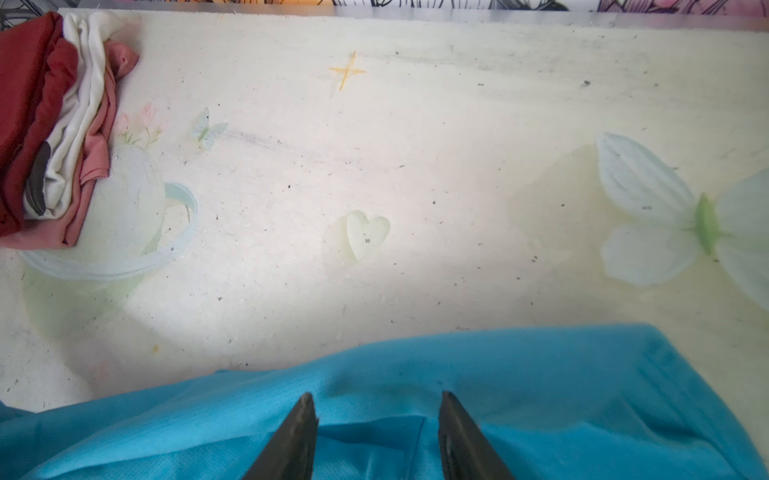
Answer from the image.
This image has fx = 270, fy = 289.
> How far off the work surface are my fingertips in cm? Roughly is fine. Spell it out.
Eight centimetres
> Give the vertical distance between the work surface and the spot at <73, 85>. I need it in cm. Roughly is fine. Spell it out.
Three centimetres
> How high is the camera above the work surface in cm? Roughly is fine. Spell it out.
Eighteen centimetres
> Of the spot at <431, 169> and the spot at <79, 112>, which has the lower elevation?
The spot at <431, 169>
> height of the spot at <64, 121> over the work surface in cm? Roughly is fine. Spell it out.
Three centimetres
